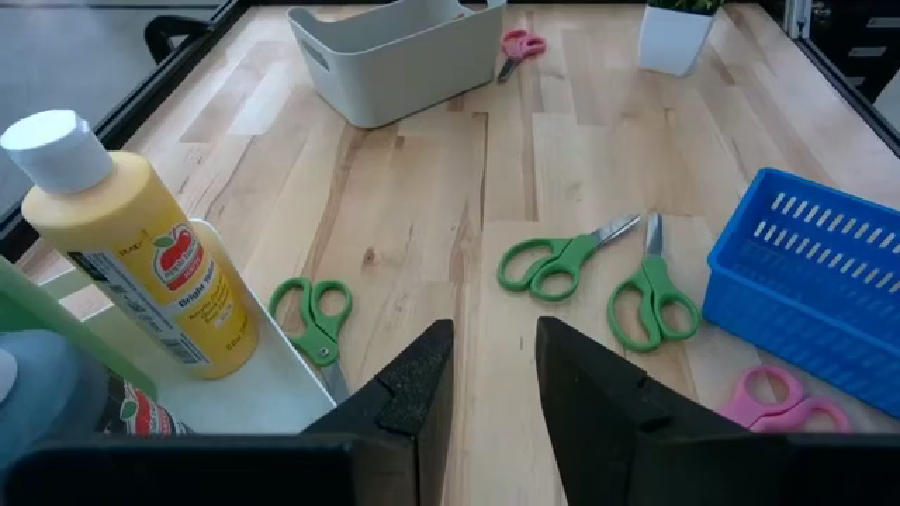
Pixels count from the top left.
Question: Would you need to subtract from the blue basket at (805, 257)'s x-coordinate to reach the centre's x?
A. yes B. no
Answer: A

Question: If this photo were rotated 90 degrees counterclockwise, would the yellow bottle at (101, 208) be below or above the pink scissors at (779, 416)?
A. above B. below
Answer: B

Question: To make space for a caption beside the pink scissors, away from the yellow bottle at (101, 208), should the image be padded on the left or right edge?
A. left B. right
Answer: B

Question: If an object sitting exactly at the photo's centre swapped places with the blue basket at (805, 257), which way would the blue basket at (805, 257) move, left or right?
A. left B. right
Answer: A

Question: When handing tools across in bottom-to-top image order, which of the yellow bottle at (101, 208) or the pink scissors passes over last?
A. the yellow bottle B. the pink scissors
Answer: A

